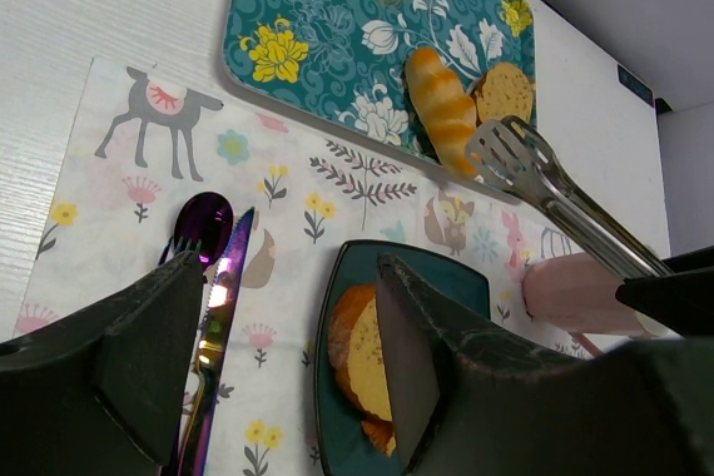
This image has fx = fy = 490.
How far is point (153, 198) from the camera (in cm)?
32.7
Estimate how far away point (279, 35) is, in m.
0.405
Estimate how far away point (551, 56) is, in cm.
64.4
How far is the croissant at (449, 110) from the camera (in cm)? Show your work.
Real size ≈ 5.0 cm
Opposite edges: (424, 123), (473, 100)
Size in the image = √((473 − 424)² + (123 − 100)²) = 54 px
Depth = focal length × real size ÷ size in the image = 490 × 5.0 ÷ 54 = 45.4 cm
